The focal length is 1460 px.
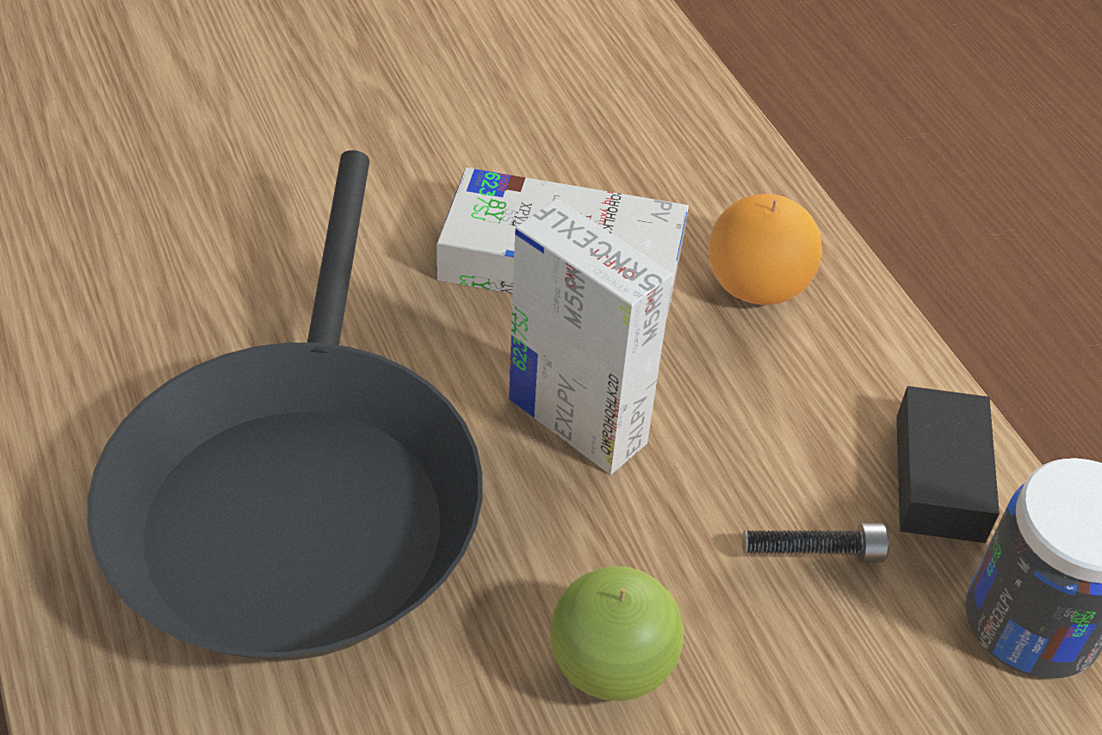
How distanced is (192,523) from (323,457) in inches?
3.74

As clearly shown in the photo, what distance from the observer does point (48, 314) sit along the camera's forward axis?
1.043m

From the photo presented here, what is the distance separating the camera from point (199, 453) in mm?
962

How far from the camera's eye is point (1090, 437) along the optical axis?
2.014 meters

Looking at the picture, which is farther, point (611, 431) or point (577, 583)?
point (611, 431)

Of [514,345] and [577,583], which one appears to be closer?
[577,583]

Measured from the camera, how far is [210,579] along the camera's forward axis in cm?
89.7

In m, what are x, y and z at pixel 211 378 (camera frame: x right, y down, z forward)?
(-0.224, 0.007, 0.963)

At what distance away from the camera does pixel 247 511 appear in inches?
36.71

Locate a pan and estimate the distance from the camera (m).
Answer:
(287, 485), 0.947 m

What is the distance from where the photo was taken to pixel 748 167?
1.186m

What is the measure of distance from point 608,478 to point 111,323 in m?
0.374

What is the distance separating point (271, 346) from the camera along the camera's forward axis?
0.972 m

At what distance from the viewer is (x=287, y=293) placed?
1068 millimetres

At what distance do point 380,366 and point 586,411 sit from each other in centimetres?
14.1

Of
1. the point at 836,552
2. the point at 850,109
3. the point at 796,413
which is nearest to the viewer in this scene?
the point at 836,552

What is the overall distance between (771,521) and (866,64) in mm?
1779

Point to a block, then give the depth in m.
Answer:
(946, 465), 0.947 m

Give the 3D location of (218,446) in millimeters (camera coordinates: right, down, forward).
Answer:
(-220, 52, 966)
